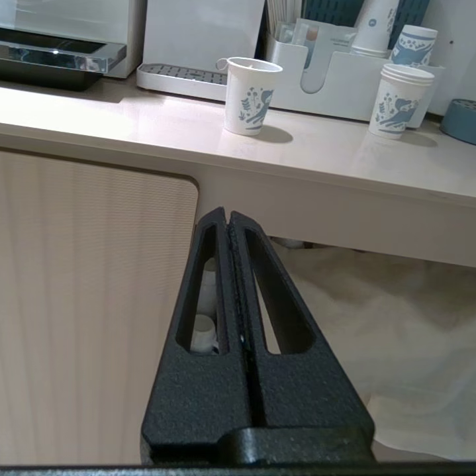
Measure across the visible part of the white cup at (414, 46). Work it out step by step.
Physical size ~ 5.5 cm
Endpoints: (396, 41), (431, 51)
Size in pixels = sqrt((431 - 396)**2 + (51 - 41)**2) = 36 px
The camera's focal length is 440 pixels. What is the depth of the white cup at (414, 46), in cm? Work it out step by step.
Depth = focal length * physical size / size in pixels = 440 * 5.5 / 36 = 67.2 cm
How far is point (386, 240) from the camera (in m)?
0.577
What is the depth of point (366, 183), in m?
0.528
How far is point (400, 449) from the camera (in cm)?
80.6
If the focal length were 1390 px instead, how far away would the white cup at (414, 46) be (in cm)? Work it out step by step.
Depth = focal length * physical size / size in pixels = 1390 * 5.5 / 36 = 212.4 cm
